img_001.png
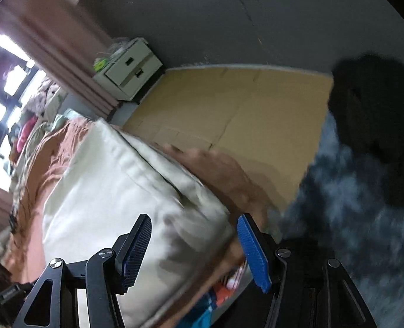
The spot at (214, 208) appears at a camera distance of 15.0 centimeters.
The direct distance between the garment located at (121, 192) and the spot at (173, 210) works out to 9.6 centimeters.
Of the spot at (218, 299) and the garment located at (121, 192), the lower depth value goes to the garment located at (121, 192).
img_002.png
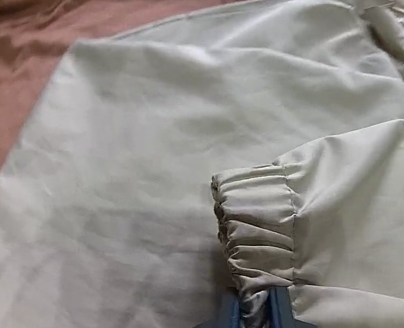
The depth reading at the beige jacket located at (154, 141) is 19.1 centimeters.
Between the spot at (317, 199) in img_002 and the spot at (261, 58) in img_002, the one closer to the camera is the spot at (317, 199) in img_002.
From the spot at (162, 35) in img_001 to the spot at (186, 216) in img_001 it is 136.5 centimeters.
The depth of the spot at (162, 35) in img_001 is 106.0 centimeters.
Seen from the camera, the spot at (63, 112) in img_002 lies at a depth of 21.7 centimeters.
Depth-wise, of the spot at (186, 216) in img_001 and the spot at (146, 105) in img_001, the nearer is the spot at (186, 216) in img_001.
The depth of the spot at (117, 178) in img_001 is 22.8 centimeters.
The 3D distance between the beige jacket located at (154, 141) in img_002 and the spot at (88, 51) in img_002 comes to 12.7 centimeters.
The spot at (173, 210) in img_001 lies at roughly 15.2 centimeters from the camera.
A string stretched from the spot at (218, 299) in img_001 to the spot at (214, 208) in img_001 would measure 23.0 centimeters.
